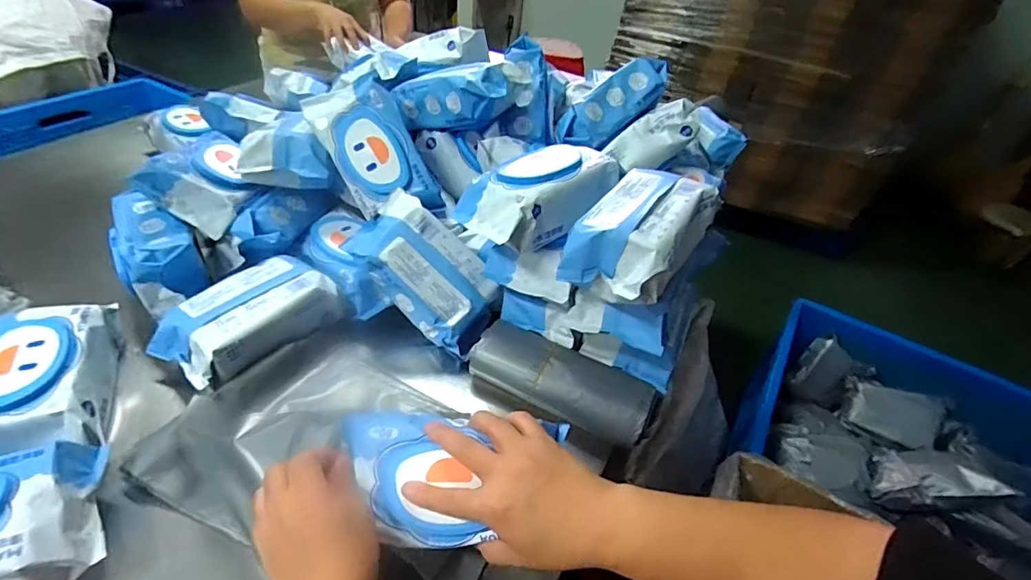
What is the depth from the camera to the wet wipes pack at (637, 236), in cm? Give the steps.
Edges: (687, 176), (599, 295)
Actual size across the view ≈ 15.6 cm
Size in the image = √((687 - 599)² + (295 - 176)²) = 148 px
Focal length ≈ 480 px
Distance = focal length · actual size / size in the image = 480 · 15.6 / 148 = 50.6 cm
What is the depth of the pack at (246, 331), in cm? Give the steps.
Edges: (164, 362), (324, 274)
Actual size across the view ≈ 20.9 cm
Size in the image = √((324 - 164)² + (362 - 274)²) = 183 px
Distance = focal length · actual size / size in the image = 480 · 20.9 / 183 = 54.8 cm
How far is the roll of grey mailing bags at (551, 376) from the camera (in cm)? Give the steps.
Edges: (473, 345), (648, 421)
Actual size across the view ≈ 22.1 cm
Size in the image = √((648 - 473)² + (421 - 345)²) = 191 px
Distance = focal length · actual size / size in the image = 480 · 22.1 / 191 = 55.5 cm
